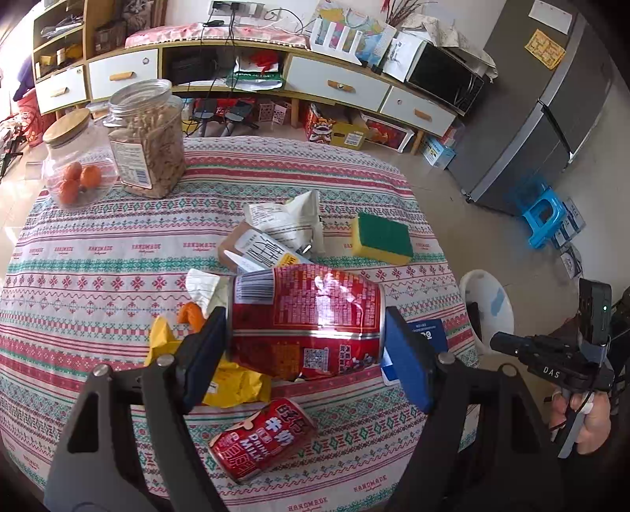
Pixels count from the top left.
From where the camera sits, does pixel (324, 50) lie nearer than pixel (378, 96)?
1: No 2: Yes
2
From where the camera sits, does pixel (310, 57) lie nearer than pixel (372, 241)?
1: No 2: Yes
1
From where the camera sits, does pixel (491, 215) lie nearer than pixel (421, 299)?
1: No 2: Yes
1
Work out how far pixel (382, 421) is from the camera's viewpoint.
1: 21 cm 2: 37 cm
1
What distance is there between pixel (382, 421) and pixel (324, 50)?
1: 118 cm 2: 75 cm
1
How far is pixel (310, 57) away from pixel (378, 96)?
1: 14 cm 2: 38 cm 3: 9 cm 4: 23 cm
2
